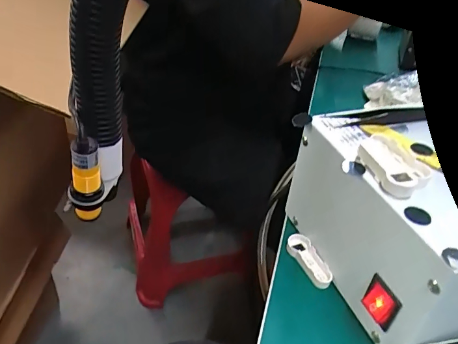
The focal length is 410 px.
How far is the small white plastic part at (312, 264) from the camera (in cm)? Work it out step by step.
Endpoints: (290, 235), (330, 285)
True size ≈ 5.2 cm
Size in the image = sqrt((330 - 290)^2 + (285 - 235)^2) = 64 px
Depth = focal length * true size / size in the image = 410 * 5.2 / 64 = 33.3 cm
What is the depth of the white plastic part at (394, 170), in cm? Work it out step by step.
Endpoints: (362, 140), (423, 187)
True size ≈ 5.1 cm
Size in the image = sqrt((423 - 362)^2 + (187 - 140)^2) = 77 px
Depth = focal length * true size / size in the image = 410 * 5.1 / 77 = 27.2 cm
